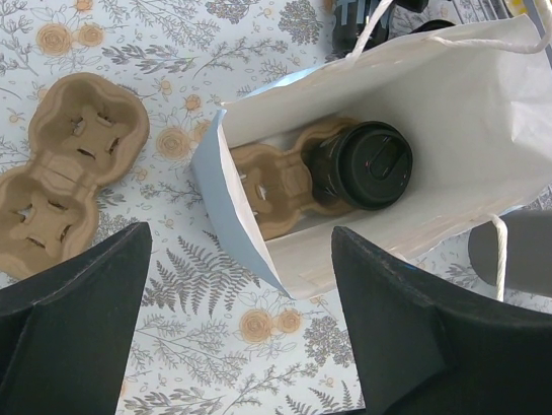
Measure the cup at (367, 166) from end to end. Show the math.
Actual size ≈ 10.6 cm
Endpoints: (314, 185), (411, 152)
Apparent size = √((411 - 314)² + (185 - 152)²) = 102 px
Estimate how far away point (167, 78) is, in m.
0.479
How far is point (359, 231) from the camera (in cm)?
35.6
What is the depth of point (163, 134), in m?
0.473
